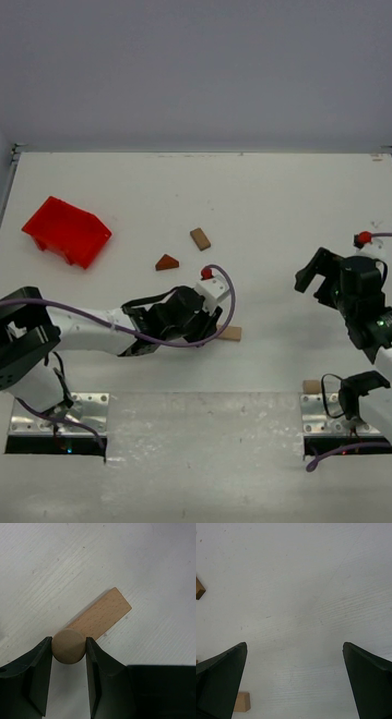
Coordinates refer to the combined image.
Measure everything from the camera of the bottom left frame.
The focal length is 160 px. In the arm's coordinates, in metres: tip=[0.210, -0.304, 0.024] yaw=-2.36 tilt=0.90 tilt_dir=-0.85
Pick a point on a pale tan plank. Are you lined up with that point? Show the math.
Pale tan plank: at (102, 614)
Going straight down, the gripper lands at: (67, 648)
Gap right in the picture ≈ 0.037 m
Gap up in the picture ≈ 0.034 m
Picture right, in the arm's axes = (cos(yaw), sin(yaw)) = (cos(-2.36), sin(-2.36)) = (-0.710, -0.704)
Picture up, in the arm's axes = (-sin(yaw), cos(yaw)) = (0.704, -0.710)
Move = gap right × picture right + gap up × picture up = 0.037 × (-0.710, -0.704) + 0.034 × (0.704, -0.710) = (-0.002, -0.050) m
Goal = tip + move = (0.210, -0.304) + (-0.002, -0.050) = (0.208, -0.354) m
Length of the move = √((-0.002)² + (-0.050)²) = 0.050 m
Lined up (within 0.02 m)? 0.050 ≥ 0.02, so no
